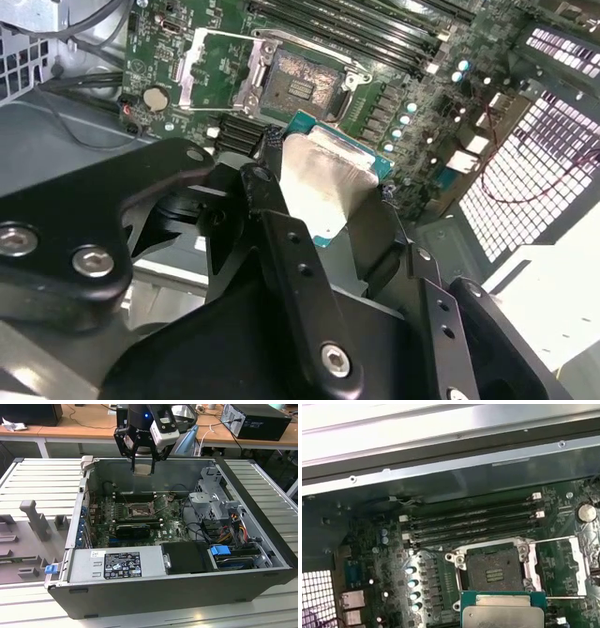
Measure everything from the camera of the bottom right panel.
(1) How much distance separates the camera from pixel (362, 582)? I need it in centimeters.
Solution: Approximately 34.4 centimeters.
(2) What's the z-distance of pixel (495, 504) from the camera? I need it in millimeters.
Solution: Roughly 336 millimeters.
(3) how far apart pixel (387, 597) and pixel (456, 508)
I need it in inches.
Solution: My estimate is 4.9 inches.
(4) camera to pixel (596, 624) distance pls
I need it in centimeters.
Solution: Close to 30.9 centimeters.
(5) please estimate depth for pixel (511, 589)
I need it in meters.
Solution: Maybe 0.325 meters.
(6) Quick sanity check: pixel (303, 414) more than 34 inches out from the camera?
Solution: No.
